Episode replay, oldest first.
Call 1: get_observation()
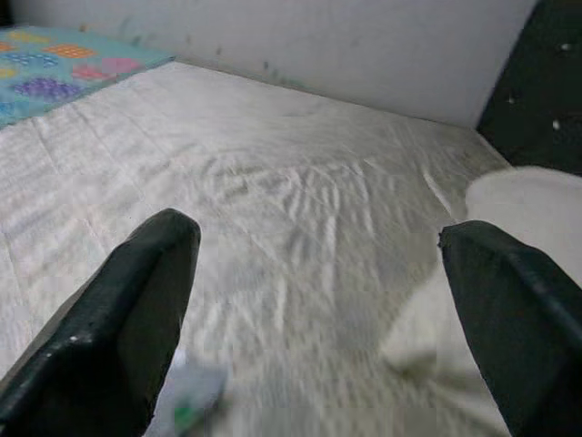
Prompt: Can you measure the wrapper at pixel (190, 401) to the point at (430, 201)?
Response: about 67.3 cm

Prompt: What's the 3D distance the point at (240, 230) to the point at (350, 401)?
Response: about 30.0 cm

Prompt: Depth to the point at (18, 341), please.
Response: about 36.3 cm

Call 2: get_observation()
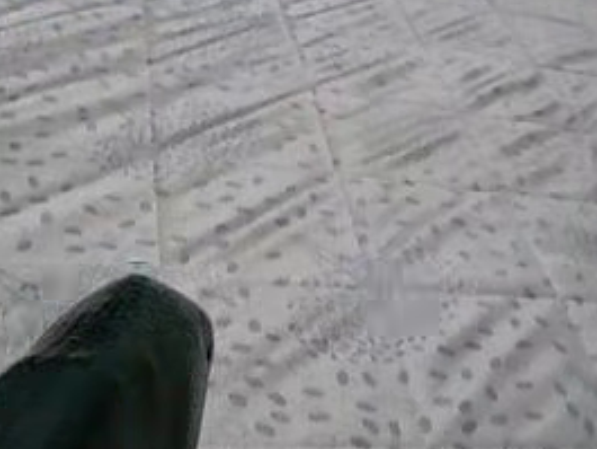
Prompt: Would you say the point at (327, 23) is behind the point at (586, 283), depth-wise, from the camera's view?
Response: yes

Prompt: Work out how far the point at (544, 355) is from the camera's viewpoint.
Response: about 42.0 cm

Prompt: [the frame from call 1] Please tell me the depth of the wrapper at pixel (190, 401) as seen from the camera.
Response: about 32.4 cm

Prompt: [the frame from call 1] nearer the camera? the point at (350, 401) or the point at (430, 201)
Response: the point at (350, 401)

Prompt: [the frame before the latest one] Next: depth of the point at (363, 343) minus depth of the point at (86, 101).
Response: about -45.2 cm

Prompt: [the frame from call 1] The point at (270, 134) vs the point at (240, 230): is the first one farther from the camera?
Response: yes

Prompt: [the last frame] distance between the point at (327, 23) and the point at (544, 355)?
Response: about 34.6 cm

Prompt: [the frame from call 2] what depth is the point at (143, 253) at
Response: about 43.0 cm

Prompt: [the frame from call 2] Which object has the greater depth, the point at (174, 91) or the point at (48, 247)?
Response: the point at (174, 91)

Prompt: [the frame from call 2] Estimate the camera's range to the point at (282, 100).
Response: about 57.5 cm

